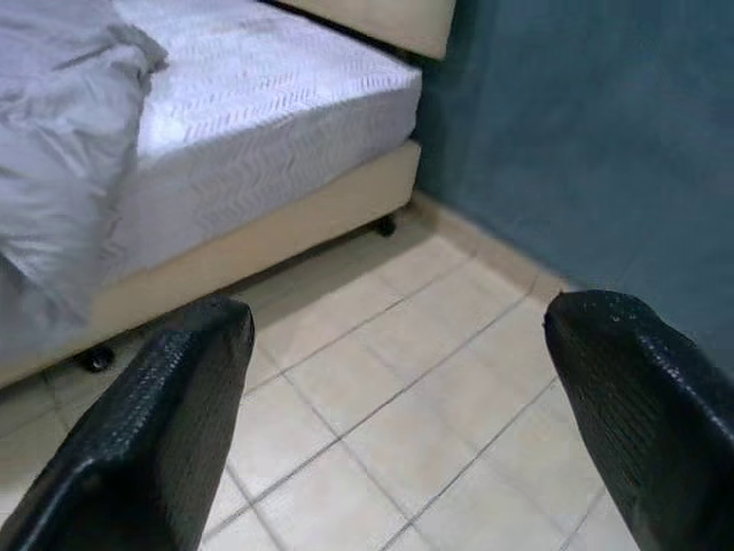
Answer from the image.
Which is closer to the camera if you compare the point at column 505, row 278 and the point at column 33, row 257? -> The point at column 33, row 257
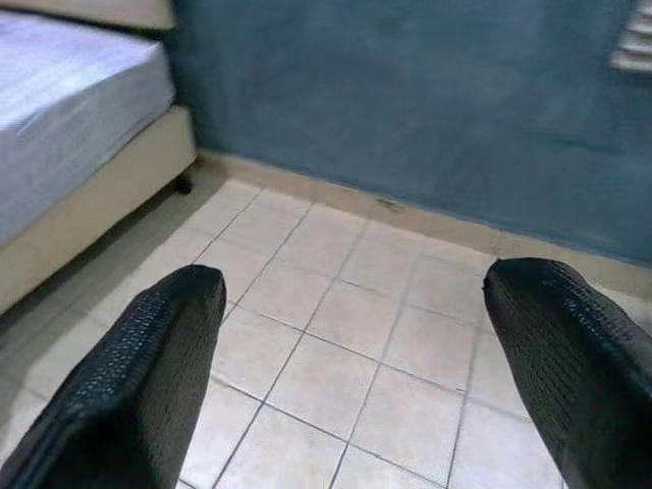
Which is closer to the camera if you compare the point at column 436, row 59 and the point at column 417, row 155? -> The point at column 436, row 59
